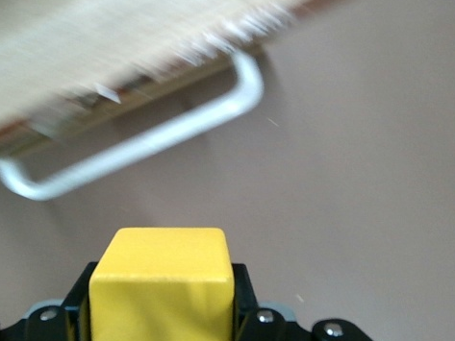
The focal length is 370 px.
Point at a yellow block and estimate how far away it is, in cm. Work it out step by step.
Location: (163, 281)
Opposite edges: (90, 302), (232, 302)
Apparent span = 232 - 90 = 142 px
Real span ≈ 4.8 cm
Distance from the camera = focal length · real span / apparent span = 370 · 4.8 / 142 = 12.5 cm
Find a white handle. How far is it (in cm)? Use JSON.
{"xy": [243, 96], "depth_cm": 23.9}
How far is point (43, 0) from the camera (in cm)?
24.8
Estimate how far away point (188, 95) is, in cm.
38.4
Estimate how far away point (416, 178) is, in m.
0.400
